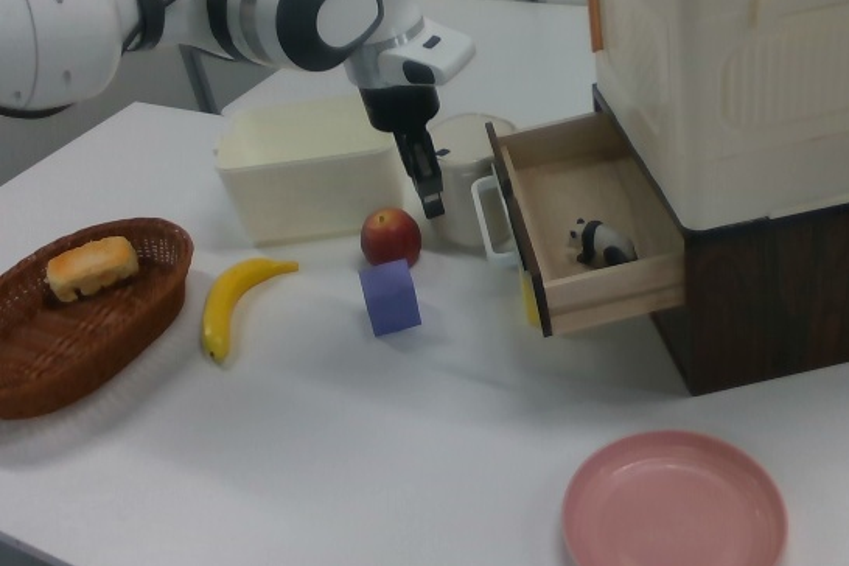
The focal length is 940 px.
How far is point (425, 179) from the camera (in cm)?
94.7
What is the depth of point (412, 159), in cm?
95.8
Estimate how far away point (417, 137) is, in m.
0.943
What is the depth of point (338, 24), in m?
0.795
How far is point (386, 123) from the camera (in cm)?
93.3
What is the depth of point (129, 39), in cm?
77.4
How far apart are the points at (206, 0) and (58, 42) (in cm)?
23.3
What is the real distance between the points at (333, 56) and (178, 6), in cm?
14.2
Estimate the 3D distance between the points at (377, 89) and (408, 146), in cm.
6.5
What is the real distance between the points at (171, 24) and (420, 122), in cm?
25.0
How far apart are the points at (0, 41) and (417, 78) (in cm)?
38.2
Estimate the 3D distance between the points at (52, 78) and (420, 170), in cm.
39.6
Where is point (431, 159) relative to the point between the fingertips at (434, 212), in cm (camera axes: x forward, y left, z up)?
-5.0, 0.0, 5.5
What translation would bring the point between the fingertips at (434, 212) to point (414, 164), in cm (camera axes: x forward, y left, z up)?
-7.1, 1.6, 4.9
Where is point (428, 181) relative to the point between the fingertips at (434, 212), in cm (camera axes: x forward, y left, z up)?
-8.7, 0.0, 3.1
